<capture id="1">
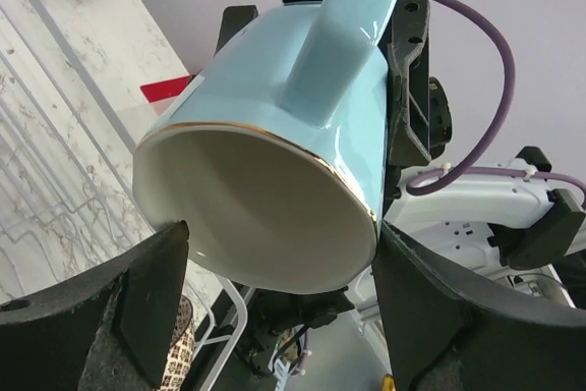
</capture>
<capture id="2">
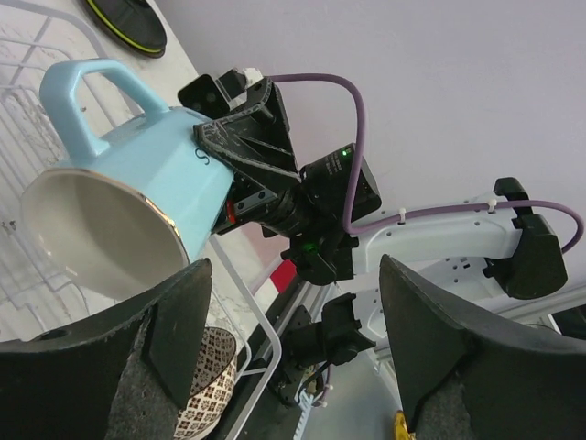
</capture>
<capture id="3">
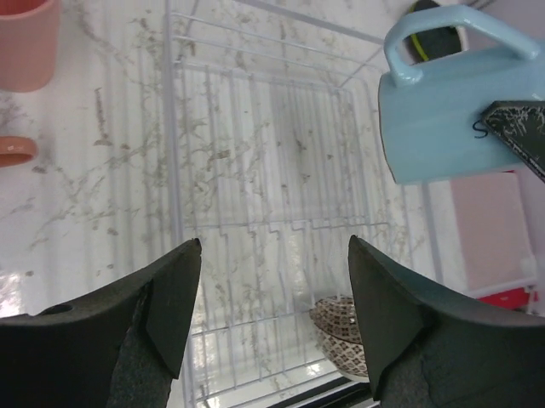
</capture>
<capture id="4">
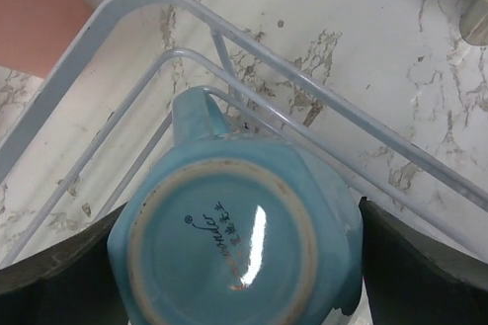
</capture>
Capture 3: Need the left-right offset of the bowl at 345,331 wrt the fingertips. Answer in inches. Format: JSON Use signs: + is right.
{"right_in": 2.8}
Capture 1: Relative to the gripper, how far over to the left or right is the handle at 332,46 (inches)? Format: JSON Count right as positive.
{"right_in": 0.5}
